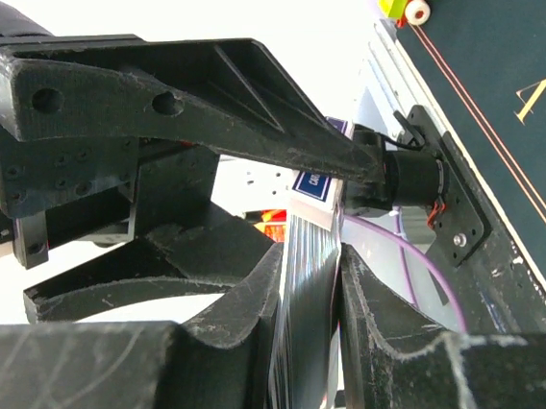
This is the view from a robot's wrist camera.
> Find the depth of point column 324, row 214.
about 5.0 inches
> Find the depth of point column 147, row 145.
about 7.2 inches
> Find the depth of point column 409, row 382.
about 1.6 inches
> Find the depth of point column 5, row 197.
about 5.6 inches
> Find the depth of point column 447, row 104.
about 17.6 inches
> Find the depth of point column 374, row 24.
about 24.4 inches
